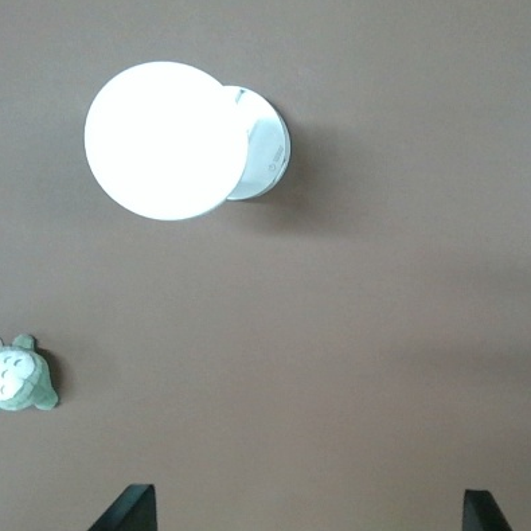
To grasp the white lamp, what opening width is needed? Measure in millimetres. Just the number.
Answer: 111
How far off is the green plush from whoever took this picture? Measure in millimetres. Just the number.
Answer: 609
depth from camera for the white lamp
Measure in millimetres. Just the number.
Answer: 379
